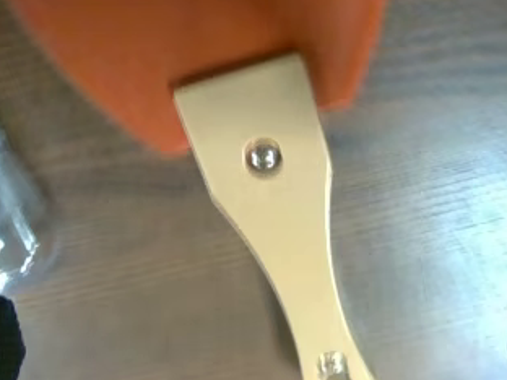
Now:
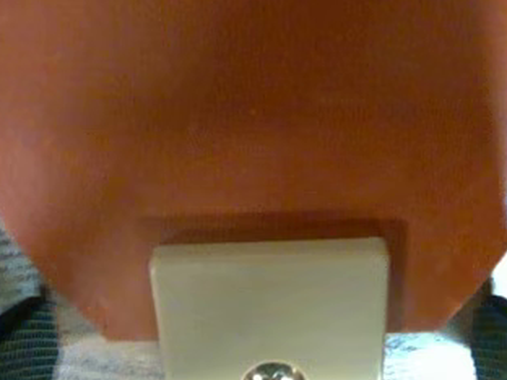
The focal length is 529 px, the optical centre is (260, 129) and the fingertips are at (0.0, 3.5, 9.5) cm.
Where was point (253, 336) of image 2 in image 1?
[241, 118]
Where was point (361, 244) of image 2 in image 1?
[287, 58]
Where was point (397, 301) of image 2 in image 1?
[319, 87]
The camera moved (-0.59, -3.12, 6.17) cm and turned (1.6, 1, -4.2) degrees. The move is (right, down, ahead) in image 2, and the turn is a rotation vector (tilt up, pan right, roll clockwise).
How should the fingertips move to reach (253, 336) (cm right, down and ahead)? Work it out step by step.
In image 1: (241, 118)
Lens distortion: small
Without the rotation = (241, 118) rotated by (-1.6, -1, 4.2) degrees = (232, 131)
Disparity in y = 131 − 336 = -205 px
Pixels from centre = 131 − 129 = 2 px
Depth = (focal length × move down − pixels from centre × move ahead) ÷ disparity = (529 × (-3.12) − 2 × 6.17) ÷ (-205) = (-1650.48 − 12.34) ÷ (-205) = -1662.82 ÷ (-205) = 8.1 cm
Right of the camera = (x − centre x) × depth ÷ focal length = (253 − 260) × 8.1 ÷ 529 = -0.1 cm
Down from the camera = (y − centre y) × depth ÷ focal length = (336 − 129) × 8.1 ÷ 529 = 3.2 cm
From the fingertips = (right, down, depth) − fingertips = (-0.1, 3.2, 8.1) − (0.0, 3.5, 9.5) = (-0.1, -0.3, -1.4) cm
Between the fingers? yes
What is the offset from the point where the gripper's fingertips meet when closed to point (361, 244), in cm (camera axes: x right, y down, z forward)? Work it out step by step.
In image 1: (287, 58)
Lens distortion: small
Without the rotation = (287, 58) rotated by (-1.6, -1, 4.2) degrees = (282, 75)
Disparity in y = 75 − 244 = -169 px
Pixels from centre = 75 − 129 = -54 px
Depth = (focal length × move down − pixels from centre × move ahead) ÷ disparity = (529 × (-3.12) − (-54) × 6.17) ÷ (-169) = (-1650.48 − (-333.18)) ÷ (-169) = -1317.3 ÷ (-169) = 7.8 cm
Right of the camera = (x − centre x) × depth ÷ focal length = (361 − 260) × 7.8 ÷ 529 = 1.5 cm
Down from the camera = (y − centre y) × depth ÷ focal length = (244 − 129) × 7.8 ÷ 529 = 1.7 cm
From the fingertips = (right, down, depth) − fingertips = (1.5, 1.7, 7.8) − (0.0, 3.5, 9.5) = (1.5, -1.8, -1.7) cm
Between the fingers? no
